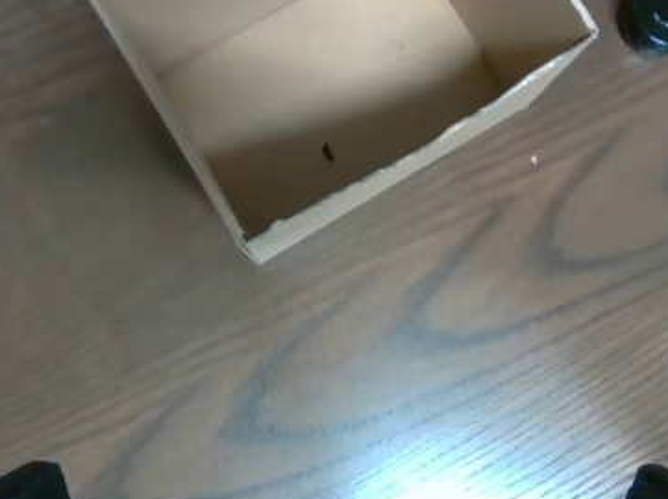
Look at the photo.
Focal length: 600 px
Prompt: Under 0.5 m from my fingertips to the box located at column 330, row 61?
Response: Yes.

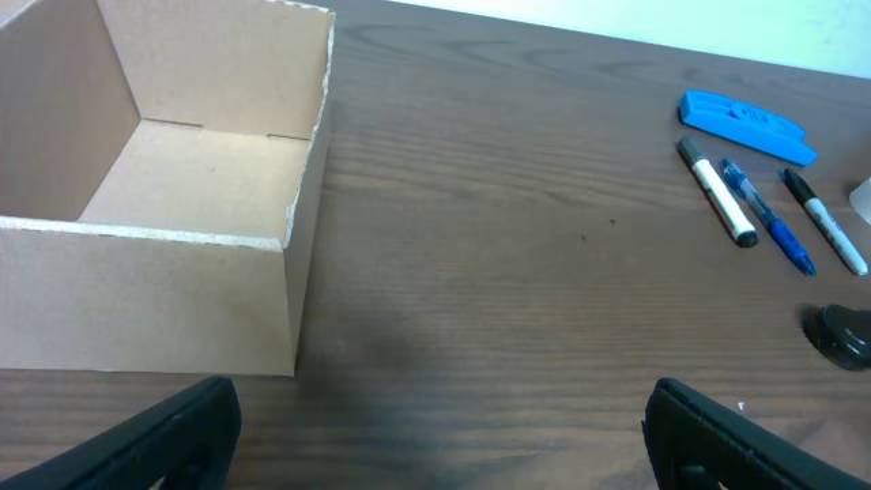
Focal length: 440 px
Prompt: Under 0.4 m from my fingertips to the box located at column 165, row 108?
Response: Yes.

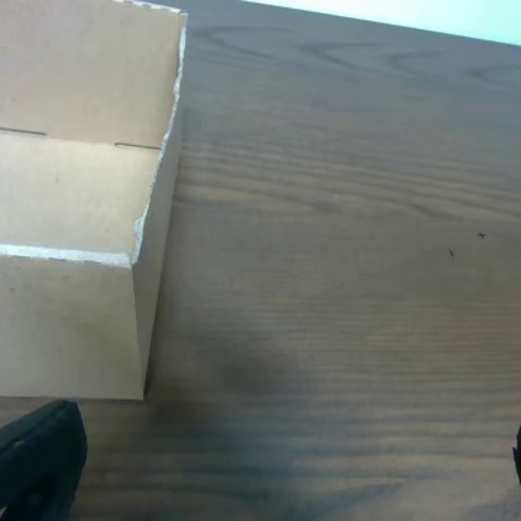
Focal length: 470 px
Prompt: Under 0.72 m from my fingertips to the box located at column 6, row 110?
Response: Yes.

